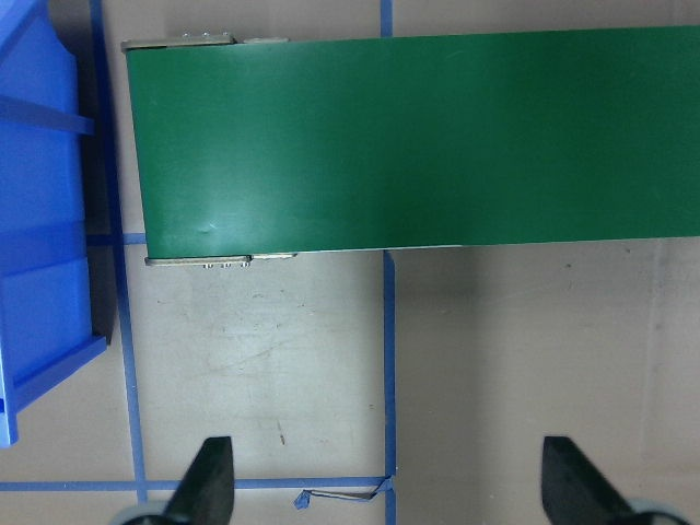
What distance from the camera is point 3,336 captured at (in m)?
0.321

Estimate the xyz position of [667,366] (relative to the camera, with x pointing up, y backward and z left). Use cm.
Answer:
(-9.5, -46.9, -29.2)

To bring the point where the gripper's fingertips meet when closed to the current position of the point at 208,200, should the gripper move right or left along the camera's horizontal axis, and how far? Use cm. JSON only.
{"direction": "left", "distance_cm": 12.0}

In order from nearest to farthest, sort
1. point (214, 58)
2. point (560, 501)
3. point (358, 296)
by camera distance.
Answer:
1. point (560, 501)
2. point (214, 58)
3. point (358, 296)

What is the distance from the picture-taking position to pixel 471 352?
46.7 cm

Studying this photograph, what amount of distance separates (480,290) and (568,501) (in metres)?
0.337

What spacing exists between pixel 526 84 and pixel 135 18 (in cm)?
32.0

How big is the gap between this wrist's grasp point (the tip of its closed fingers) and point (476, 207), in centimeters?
25.1

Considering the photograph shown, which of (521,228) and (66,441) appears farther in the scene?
(66,441)

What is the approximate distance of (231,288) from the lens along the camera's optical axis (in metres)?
0.458

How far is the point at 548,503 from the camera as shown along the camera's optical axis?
0.462 feet

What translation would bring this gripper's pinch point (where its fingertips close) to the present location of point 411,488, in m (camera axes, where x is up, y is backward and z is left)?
(-0.158, -0.329, -0.044)

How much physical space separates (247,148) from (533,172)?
210 mm

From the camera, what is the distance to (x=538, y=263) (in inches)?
17.87

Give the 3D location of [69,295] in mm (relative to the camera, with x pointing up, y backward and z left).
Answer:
(-26, -417, 233)

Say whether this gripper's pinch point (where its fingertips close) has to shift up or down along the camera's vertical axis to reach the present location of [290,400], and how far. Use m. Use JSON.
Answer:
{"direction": "down", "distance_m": 0.070}

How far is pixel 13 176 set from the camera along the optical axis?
0.340 m

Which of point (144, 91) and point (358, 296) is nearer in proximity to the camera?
point (144, 91)

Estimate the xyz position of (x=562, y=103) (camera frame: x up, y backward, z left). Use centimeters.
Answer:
(11.6, -36.5, -15.1)

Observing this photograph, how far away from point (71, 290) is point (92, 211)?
0.240 feet

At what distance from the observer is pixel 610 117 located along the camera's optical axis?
36.6cm

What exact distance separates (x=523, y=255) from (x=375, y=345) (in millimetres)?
155

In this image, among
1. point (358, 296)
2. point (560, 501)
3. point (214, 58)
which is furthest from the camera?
point (358, 296)

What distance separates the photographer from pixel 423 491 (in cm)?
48.9

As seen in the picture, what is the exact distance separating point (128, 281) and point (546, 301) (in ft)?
1.239

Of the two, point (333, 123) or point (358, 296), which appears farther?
point (358, 296)

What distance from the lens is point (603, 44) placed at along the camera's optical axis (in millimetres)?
358
